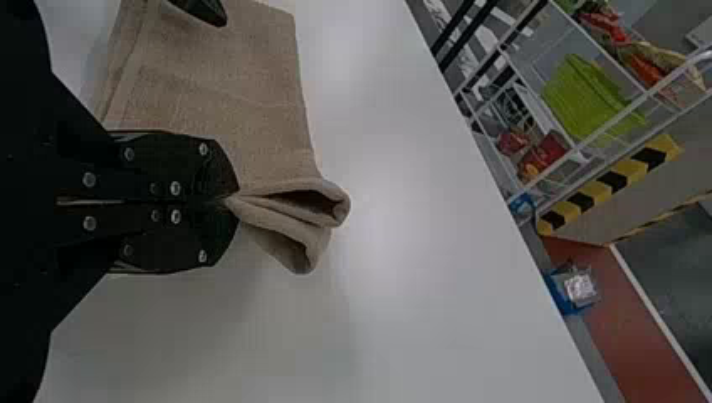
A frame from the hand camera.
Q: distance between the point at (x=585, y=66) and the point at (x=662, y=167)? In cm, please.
I'd say 86.5 cm.
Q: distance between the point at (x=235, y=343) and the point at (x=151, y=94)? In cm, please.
I'd say 21.1 cm.
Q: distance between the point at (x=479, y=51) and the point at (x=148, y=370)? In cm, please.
I'd say 430.7 cm.
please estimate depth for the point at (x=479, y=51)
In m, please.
It's roughly 3.909 m from the lens.
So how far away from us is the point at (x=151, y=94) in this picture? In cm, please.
29.8 cm, roughly.
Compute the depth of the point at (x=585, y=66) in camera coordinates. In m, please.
It's about 1.431 m away.
